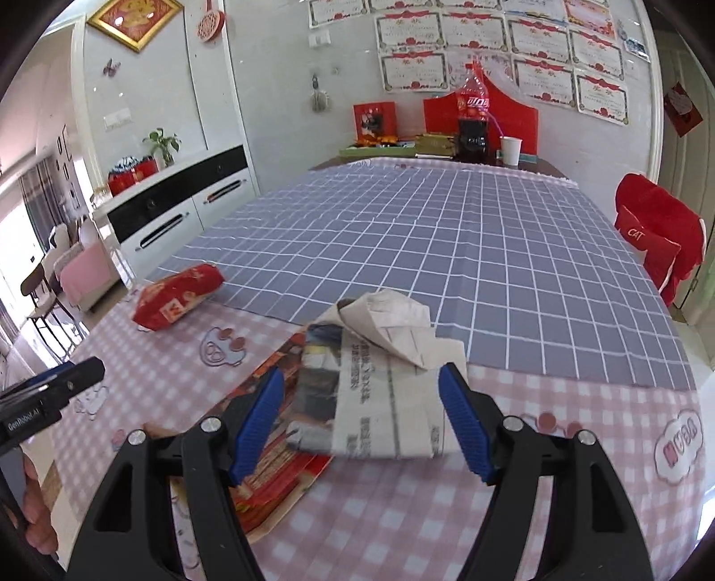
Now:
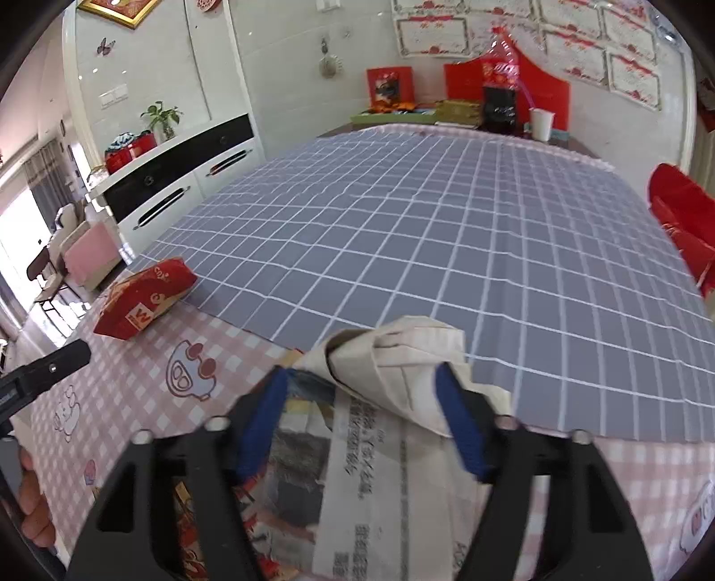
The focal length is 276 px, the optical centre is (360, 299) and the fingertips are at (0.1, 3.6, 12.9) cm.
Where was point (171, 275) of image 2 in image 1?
[205, 275]
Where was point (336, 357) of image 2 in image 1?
[344, 310]
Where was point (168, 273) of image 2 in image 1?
[203, 274]
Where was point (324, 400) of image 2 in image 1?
[334, 346]
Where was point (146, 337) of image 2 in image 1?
[177, 328]
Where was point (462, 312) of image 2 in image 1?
[429, 297]
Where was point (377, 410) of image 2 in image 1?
[370, 350]
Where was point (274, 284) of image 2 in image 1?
[288, 285]
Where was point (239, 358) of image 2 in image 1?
[264, 335]
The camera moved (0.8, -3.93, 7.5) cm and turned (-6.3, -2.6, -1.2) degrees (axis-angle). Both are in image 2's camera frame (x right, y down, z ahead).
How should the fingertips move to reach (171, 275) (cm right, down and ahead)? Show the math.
Same point in image 1: (205, 275)
Lens distortion: too large to triangulate
Depth ≈ 21.2 cm
Right of the camera ≈ -17.6 cm
Down from the camera ≈ -2.2 cm
Offset = (right, down, depth) - fingertips = (-17.6, -2.2, 21.2) - (0.1, 3.6, 12.9) = (-17.7, -5.8, 8.3) cm
Would closing now pinch that exact spot? no
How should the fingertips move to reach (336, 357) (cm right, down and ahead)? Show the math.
Same point in image 1: (344, 310)
Lens distortion: small
With the camera's turn undone = (344, 310) rotated by (6.3, 2.6, 1.2) degrees = (357, 279)
Parallax in y = 279 - 357 = -78 px
Pixels from centre = 279 - 299 = -20 px
Depth = (focal length * move down - pixels from centre * move ahead) / parallax = (276 * (-3.93) - (-20) * 7.5) / (-78) = (-1084.68 - (-150)) / (-78) = -934.68 / (-78) = 12.0 cm
Right of the camera = (x - centre x) * depth / focal length = (336 - 360) * 12.0 / 276 = -1.0 cm
Down from the camera = (y - centre y) * depth / focal length = (357 - 299) * 12.0 / 276 = 2.5 cm
Offset = (right, down, depth) - fingertips = (-1.0, 2.5, 12.0) - (0.1, 3.6, 12.9) = (-1.1, -1.1, -0.9) cm
Would closing now pinch that exact spot? maybe
